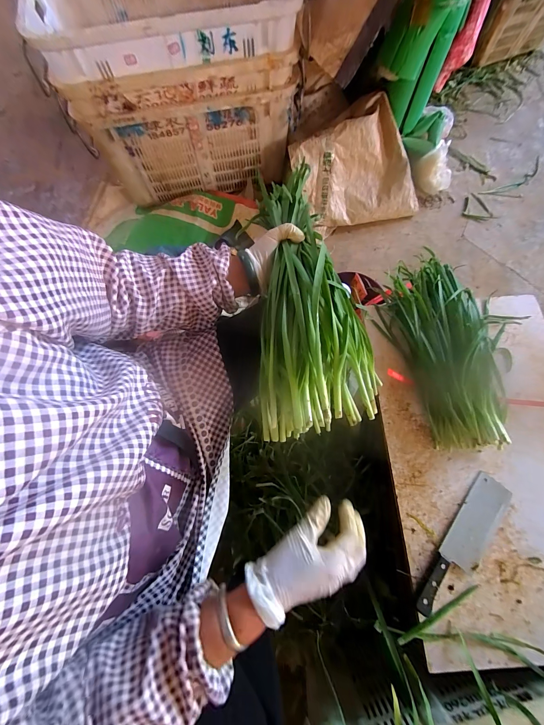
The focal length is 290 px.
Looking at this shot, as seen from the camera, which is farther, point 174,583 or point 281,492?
point 281,492

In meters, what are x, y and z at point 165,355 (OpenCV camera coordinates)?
(-0.171, -0.011, 0.457)

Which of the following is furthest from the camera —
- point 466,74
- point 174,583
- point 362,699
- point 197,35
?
point 466,74

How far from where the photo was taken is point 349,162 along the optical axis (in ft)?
3.365

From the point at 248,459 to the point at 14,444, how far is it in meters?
0.651

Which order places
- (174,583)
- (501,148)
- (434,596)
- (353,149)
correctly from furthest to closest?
(501,148), (353,149), (434,596), (174,583)

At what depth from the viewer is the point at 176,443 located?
383 millimetres

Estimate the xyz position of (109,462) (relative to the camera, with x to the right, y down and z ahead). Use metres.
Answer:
(-0.128, 0.078, 0.225)

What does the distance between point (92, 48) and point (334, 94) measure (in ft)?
2.808

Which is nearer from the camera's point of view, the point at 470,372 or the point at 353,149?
the point at 470,372

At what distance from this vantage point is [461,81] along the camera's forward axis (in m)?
1.509

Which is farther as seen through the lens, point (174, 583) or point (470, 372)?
point (470, 372)

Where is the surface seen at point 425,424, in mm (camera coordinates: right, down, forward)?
(315, 127, 586)

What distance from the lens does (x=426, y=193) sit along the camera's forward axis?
1.191 meters

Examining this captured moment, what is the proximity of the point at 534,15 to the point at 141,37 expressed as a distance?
196.7 cm

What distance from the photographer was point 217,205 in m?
1.106

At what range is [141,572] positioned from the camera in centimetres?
33.2

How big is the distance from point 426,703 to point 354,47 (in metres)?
1.399

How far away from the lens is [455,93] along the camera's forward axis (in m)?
1.466

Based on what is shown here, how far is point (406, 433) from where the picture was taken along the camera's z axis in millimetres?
579

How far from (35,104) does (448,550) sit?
2274 mm

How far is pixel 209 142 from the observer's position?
957 mm

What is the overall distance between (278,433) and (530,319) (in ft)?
2.211
